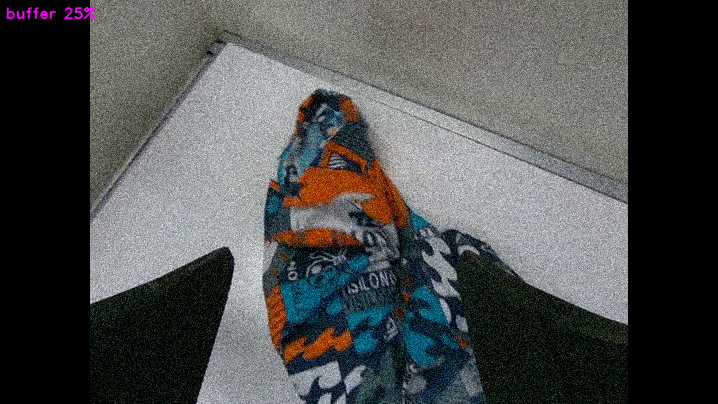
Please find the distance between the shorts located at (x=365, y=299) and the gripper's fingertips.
roughly 31.8 centimeters
